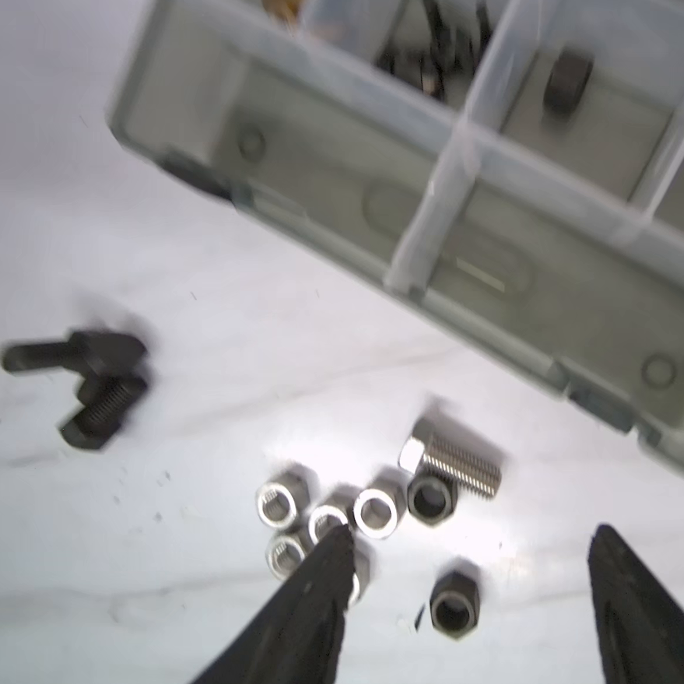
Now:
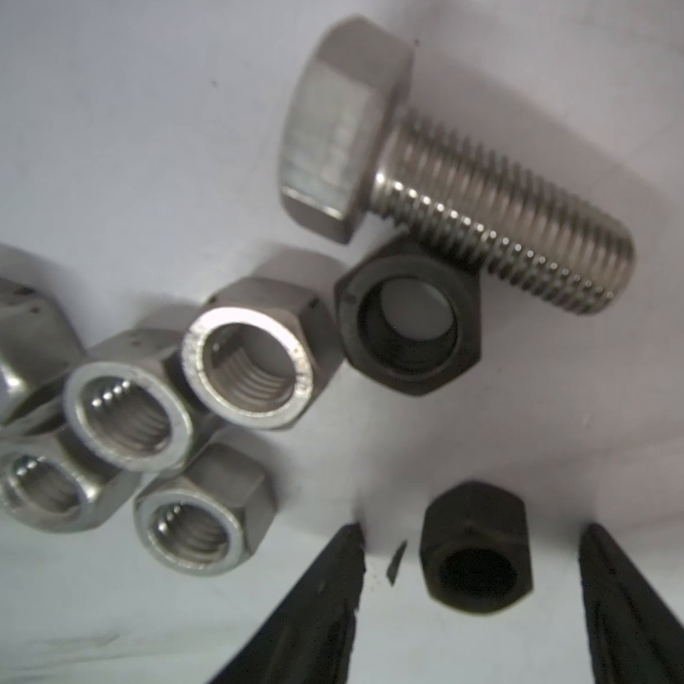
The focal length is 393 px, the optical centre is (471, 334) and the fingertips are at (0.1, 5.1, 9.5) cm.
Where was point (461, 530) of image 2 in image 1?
[445, 589]
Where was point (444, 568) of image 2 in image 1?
[438, 610]
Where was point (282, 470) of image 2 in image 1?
[374, 562]
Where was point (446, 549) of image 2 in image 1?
[439, 599]
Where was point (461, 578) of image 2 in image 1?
[446, 616]
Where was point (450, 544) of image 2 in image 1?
[441, 597]
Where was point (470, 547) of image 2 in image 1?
[449, 598]
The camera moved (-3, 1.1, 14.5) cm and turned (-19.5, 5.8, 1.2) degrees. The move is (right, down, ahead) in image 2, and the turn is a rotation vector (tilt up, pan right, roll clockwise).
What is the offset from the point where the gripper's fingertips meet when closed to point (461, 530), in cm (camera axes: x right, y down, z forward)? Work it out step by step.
Match in image 1: (445, 589)
Lens distortion: small, but non-square pixels can throw off triangulation
Depth ≈ 8.0 cm
Right of the camera ≈ -0.2 cm
Down from the camera ≈ 3.7 cm
From the fingertips = (right, down, depth) − fingertips = (-0.2, 3.7, 8.0) − (0.1, 5.1, 9.5) = (-0.3, -1.4, -1.5) cm
Would closing now pinch that exact spot? no
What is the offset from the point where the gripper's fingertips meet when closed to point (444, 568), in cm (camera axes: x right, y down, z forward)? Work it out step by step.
Match in image 1: (438, 610)
Lens distortion: small, but non-square pixels can throw off triangulation
Depth ≈ 8.5 cm
Right of the camera ≈ -0.6 cm
Down from the camera ≈ 4.8 cm
From the fingertips = (right, down, depth) − fingertips = (-0.6, 4.8, 8.5) − (0.1, 5.1, 9.5) = (-0.7, -0.3, -1.0) cm
Would closing now pinch that exact spot? yes
